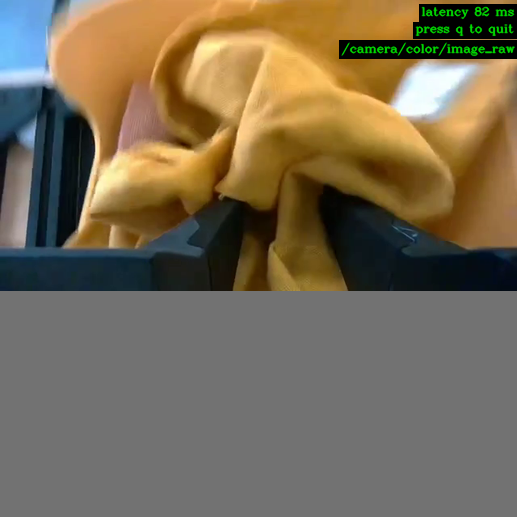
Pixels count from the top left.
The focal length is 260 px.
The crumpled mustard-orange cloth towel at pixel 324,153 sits four centimetres from the gripper's fingertips.
